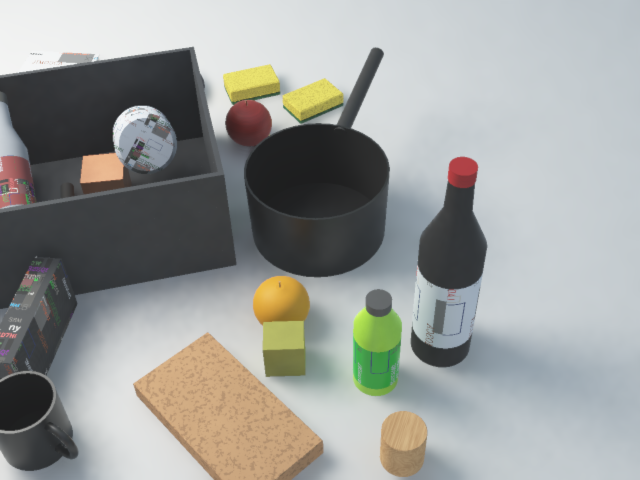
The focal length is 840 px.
Input: i need the depth for the jar at pixel <144, 140>
In cm, please. Format: JSON
Output: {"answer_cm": 118}
Input: How far is the pot at pixel <320, 188> from where the picture was taken (cm)? Format: JSON
Output: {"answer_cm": 129}
Input: Compute the depth of the sponge at pixel <312, 100> in camera coordinates. In cm, please. Format: JSON
Output: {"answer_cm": 141}
